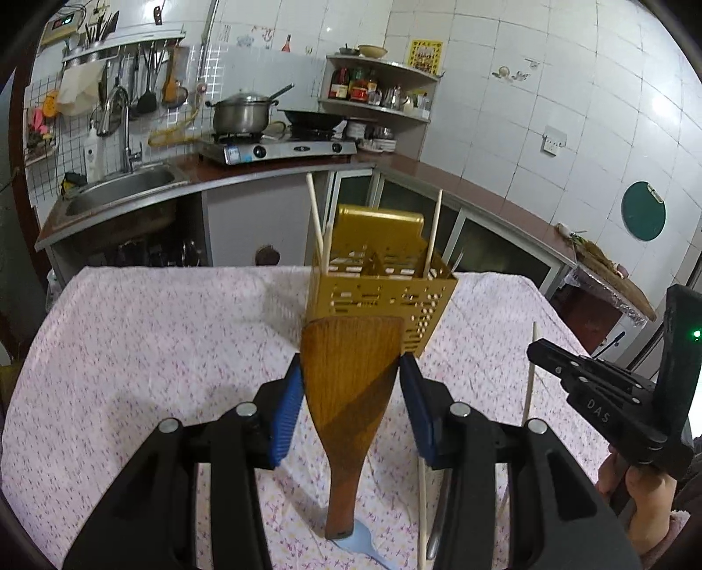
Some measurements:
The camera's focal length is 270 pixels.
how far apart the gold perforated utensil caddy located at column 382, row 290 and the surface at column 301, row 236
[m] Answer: Roughly 1.13 m.
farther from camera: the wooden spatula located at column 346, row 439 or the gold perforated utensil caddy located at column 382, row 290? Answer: The gold perforated utensil caddy.
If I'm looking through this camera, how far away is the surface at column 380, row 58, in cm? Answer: Roughly 119 cm.
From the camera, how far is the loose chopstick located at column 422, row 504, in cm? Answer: Roughly 19 cm.
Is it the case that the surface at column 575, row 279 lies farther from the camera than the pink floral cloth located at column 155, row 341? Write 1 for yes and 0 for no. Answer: 1
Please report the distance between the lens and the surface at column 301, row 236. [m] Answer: Roughly 1.33 m.
